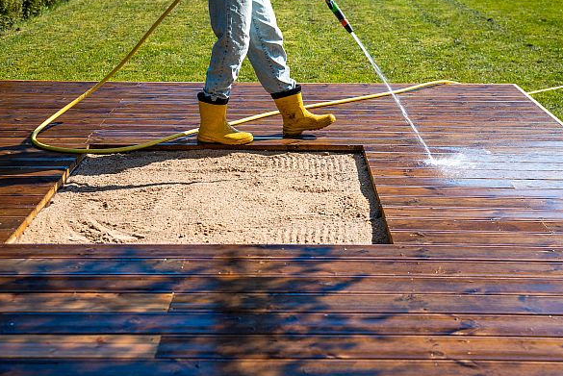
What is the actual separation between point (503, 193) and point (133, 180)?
169cm

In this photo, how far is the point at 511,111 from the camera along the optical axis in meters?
4.67

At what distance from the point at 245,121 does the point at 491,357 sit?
250 centimetres

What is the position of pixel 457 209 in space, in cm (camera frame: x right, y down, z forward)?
(72, 9, 324)

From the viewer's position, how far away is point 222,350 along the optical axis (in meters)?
2.25

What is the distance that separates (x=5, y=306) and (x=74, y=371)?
47 centimetres

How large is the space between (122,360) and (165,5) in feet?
28.0

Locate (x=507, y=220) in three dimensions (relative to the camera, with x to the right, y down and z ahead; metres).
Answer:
(0.90, 0.13, 3.14)

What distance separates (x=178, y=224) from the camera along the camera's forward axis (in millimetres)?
3225

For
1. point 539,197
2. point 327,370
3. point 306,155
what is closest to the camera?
point 327,370

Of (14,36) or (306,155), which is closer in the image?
(306,155)

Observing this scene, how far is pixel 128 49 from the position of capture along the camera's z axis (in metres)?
7.64

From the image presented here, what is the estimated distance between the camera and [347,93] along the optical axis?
5049 millimetres

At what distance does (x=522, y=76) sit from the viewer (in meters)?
6.40

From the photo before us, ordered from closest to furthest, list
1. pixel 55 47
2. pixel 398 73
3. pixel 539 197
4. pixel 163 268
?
pixel 163 268 < pixel 539 197 < pixel 398 73 < pixel 55 47

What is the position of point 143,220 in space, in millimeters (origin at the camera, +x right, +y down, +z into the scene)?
(-568, 135, 3275)

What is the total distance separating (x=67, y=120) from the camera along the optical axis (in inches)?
177

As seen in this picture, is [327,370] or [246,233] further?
[246,233]

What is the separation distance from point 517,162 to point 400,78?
271 cm

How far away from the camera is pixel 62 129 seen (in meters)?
4.34

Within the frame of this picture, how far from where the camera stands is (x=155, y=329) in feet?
7.70

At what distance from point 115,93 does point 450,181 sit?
8.08 ft

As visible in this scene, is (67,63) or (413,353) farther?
(67,63)
